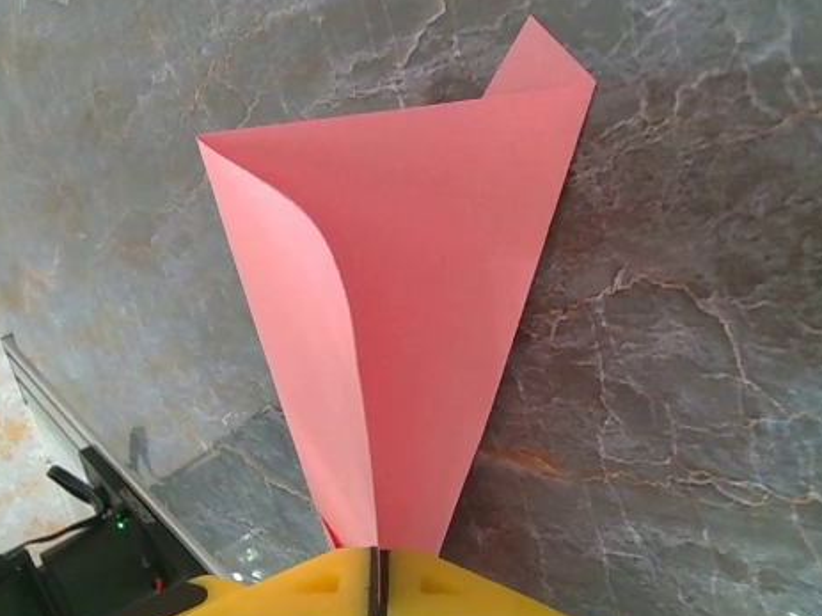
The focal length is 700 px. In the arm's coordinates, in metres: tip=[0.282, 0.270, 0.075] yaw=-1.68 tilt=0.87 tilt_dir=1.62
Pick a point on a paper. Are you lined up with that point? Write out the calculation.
Paper: pixel (387, 229)
Where the gripper would land if lowered vertically: (630, 402)
Offset right in the image ≈ -0.036 m
Offset up in the image ≈ 0.029 m
Image right, in the arm's axes = (cos(yaw), sin(yaw)) = (cos(-1.68), sin(-1.68)) = (-0.109, -0.994)
Image up, in the arm's axes = (-sin(yaw), cos(yaw)) = (0.994, -0.109)
Move = offset right × image right + offset up × image up = -0.036 × (-0.109, -0.994) + 0.029 × (0.994, -0.109) = (0.033, 0.033) m
Goal = tip + move = (0.282, 0.270) + (0.033, 0.033) = (0.315, 0.303) m
Length of the move = √(0.033² + 0.033²) = 0.047 m
Lined up (within 0.02 m)? 0.047 ≥ 0.02, so no
